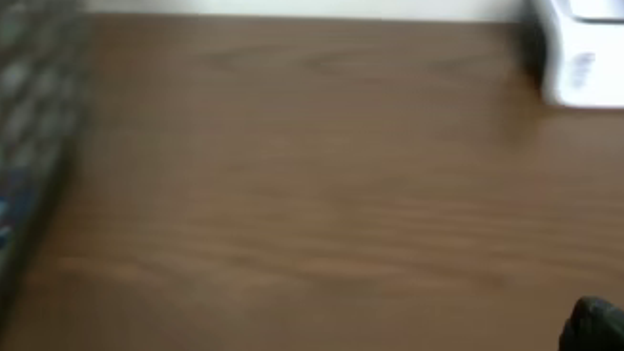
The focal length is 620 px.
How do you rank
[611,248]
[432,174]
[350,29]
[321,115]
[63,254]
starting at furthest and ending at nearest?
1. [350,29]
2. [321,115]
3. [432,174]
4. [611,248]
5. [63,254]

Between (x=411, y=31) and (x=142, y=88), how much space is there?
26.0 cm

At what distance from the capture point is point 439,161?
16.58 inches

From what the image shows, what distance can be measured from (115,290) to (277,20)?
0.35 m

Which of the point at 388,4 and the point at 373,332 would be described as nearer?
the point at 373,332

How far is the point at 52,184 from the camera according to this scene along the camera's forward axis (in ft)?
1.13

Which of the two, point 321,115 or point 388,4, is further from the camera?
point 388,4

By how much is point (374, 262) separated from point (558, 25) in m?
0.24

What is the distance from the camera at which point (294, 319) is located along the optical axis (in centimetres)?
31.0

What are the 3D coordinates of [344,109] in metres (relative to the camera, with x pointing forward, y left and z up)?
(0.463, -0.023, 0.050)

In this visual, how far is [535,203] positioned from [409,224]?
0.274ft

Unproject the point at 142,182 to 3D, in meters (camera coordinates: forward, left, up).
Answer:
(0.384, 0.107, -0.004)

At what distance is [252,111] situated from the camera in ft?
1.50

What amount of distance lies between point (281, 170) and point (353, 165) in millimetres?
48

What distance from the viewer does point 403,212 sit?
379 millimetres

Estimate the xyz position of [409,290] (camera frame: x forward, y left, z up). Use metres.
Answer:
(0.330, -0.049, -0.058)

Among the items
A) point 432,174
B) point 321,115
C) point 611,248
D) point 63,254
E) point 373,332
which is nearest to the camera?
point 373,332

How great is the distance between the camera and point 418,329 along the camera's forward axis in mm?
312

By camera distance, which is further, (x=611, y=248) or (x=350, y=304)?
(x=611, y=248)

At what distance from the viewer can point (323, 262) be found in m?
0.34

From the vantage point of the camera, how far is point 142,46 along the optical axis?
1.725 ft

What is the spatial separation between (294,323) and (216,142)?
0.16 m

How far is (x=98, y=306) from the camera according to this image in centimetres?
30.5
